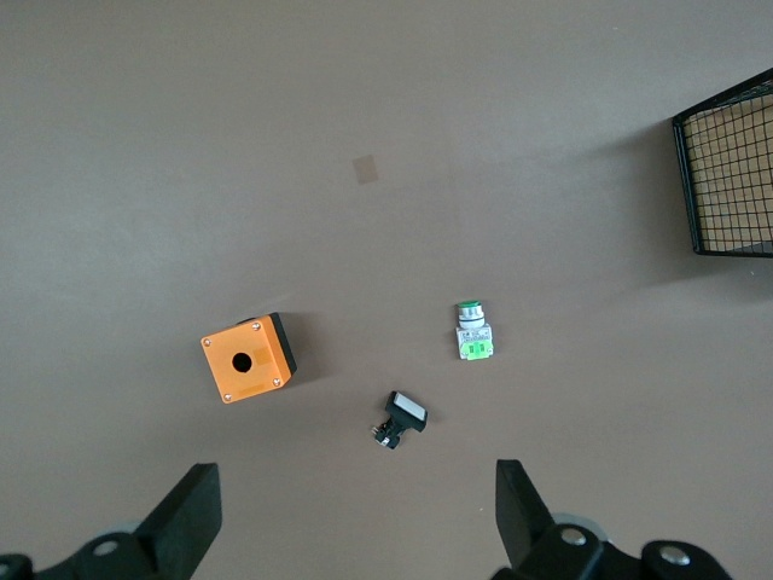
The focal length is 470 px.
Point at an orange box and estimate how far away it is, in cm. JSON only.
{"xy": [248, 355], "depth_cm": 50.6}
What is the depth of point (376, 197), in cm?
53.4
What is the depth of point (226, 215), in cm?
54.4
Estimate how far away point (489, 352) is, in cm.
52.3
